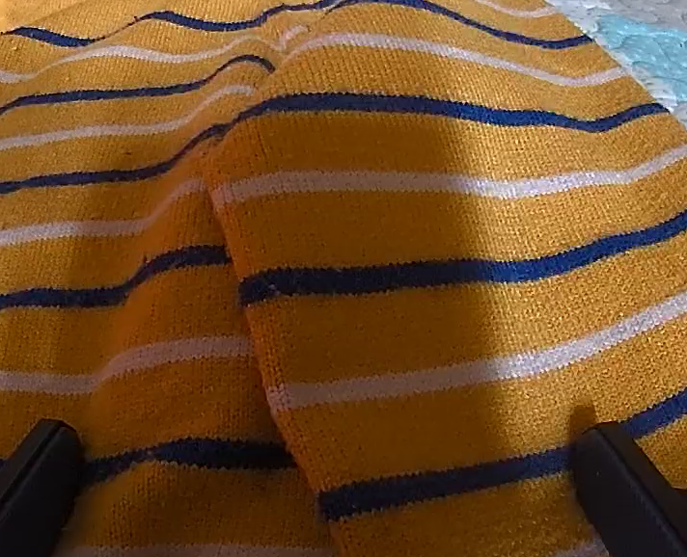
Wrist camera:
distance from the spot at pixel (320,375) to the spot at pixel (99,224)?
1. 3.6 centimetres
2. 7.6 centimetres
3. 0.8 centimetres
4. 1.7 centimetres
2
What's the spatial distance between the spot at pixel (237,237) and the spot at pixel (403,470)?
1. 1.5 centimetres
2. 5.3 centimetres
3. 2.8 centimetres
2
how far is it the spot at pixel (447,102) to the spot at pixel (219,254)
1. 6.6 centimetres
2. 3.4 centimetres
3. 12.8 centimetres
1
quick q: the spot at pixel (237,237) under 5 centimetres from the cam?
1. Yes
2. No
2
what depth is the spot at pixel (447,102) at
1. 3.8 centimetres
2. 7.2 centimetres
3. 13.7 centimetres
3
Is the spot at pixel (403,470) farther from the camera than the spot at pixel (99,224), or is it the other way around?
1. the spot at pixel (403,470)
2. the spot at pixel (99,224)
2
What depth does the camera see the spot at pixel (219,254) at?
1. 21.5 centimetres
2. 11.6 centimetres
2
Which sits in front relative to the camera, the spot at pixel (320,375) or the spot at pixel (614,0)?
1. the spot at pixel (320,375)
2. the spot at pixel (614,0)
1
